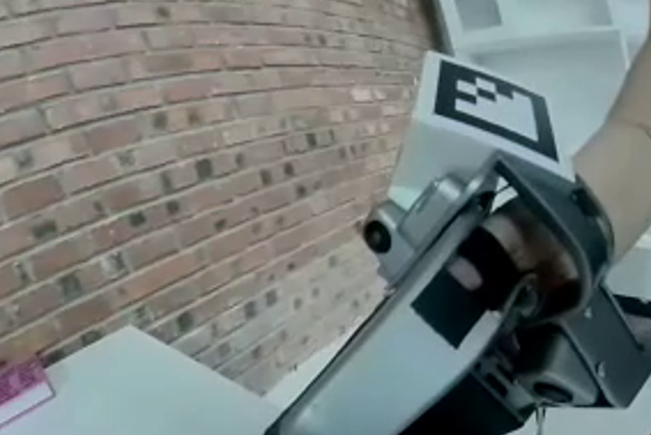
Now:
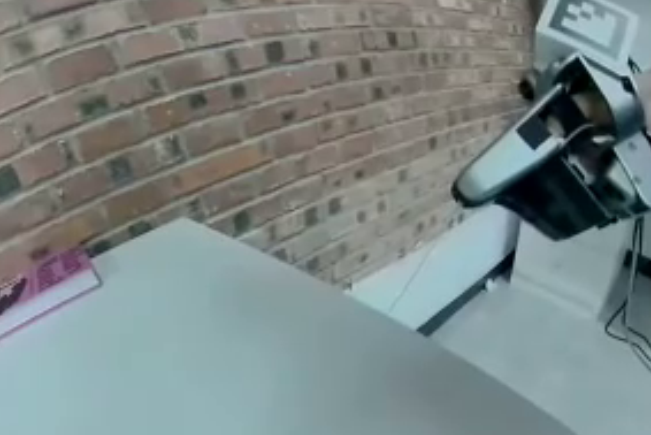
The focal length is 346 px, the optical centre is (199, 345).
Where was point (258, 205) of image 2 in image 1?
[199, 306]
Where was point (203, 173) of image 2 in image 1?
[146, 283]
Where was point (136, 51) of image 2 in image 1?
[81, 179]
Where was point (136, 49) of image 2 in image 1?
[81, 177]
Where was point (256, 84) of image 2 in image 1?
[188, 199]
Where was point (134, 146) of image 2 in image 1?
[82, 263]
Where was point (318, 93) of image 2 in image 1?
[246, 200]
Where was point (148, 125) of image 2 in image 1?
[93, 244]
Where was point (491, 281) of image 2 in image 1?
hidden
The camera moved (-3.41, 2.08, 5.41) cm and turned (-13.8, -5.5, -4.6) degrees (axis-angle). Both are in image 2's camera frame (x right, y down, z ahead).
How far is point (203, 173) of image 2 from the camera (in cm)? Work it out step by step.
Match in image 1: (146, 283)
Lens distortion: too large to triangulate
Depth ≈ 60.1 cm
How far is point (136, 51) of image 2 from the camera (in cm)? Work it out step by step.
Match in image 1: (81, 179)
Lens distortion: too large to triangulate
Depth ≈ 45.3 cm
